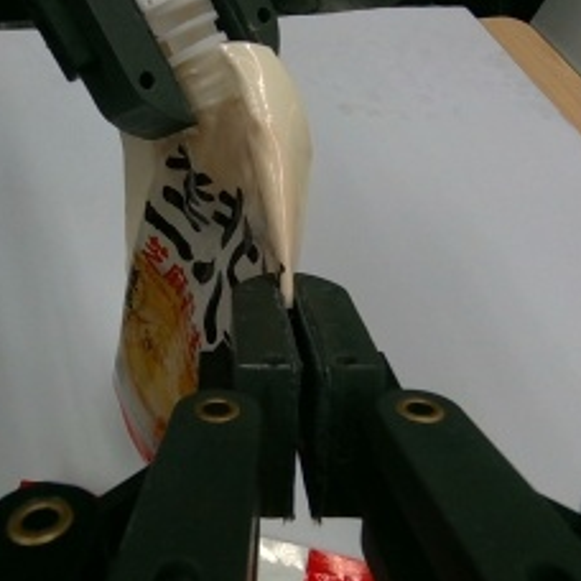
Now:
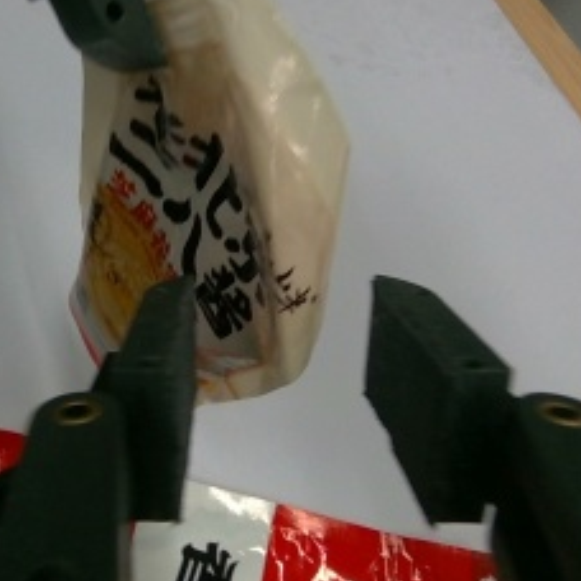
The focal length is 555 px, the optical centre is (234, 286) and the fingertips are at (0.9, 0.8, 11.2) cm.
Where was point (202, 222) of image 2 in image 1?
[223, 279]
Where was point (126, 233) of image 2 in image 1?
[159, 298]
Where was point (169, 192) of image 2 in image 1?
[198, 255]
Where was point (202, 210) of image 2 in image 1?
[224, 266]
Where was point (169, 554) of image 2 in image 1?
out of view
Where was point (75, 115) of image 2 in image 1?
[116, 187]
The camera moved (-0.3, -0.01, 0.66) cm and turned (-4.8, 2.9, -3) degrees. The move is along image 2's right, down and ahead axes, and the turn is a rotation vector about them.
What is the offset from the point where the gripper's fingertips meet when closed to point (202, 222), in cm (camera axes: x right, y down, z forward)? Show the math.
Match in image 1: (223, 279)
Lens distortion: small
Without the rotation = (223, 279) rotated by (4.8, -2.9, 3) degrees = (196, 231)
Parallax in y = 231 - 222 = 9 px, too small to triangulate
Estimated depth ~ 10.6 cm
Right of the camera = (x - centre x) * depth / focal length = (202 - 234) * 10.6 / 555 = -0.6 cm
Down from the camera = (y - centre y) * depth / focal length = (222 - 286) * 10.6 / 555 = -1.2 cm
Offset = (right, down, depth) - fingertips = (-0.6, -1.2, 10.6) - (0.9, 0.8, 11.2) = (-1.5, -2.0, -0.6) cm
Between the fingers? no
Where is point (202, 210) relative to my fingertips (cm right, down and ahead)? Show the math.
Match in image 1: (224, 266)
Lens distortion: small
Without the rotation = (224, 266) rotated by (4.8, -2.9, 3) degrees = (198, 218)
Parallax in y = 218 - 210 = 8 px, too small to triangulate
Estimated depth ~ 10.4 cm
Right of the camera = (x - centre x) * depth / focal length = (202 - 234) * 10.4 / 555 = -0.6 cm
Down from the camera = (y - centre y) * depth / focal length = (210 - 286) * 10.4 / 555 = -1.4 cm
Offset = (right, down, depth) - fingertips = (-0.6, -1.4, 10.4) - (0.9, 0.8, 11.2) = (-1.5, -2.2, -0.8) cm
Between the fingers? no
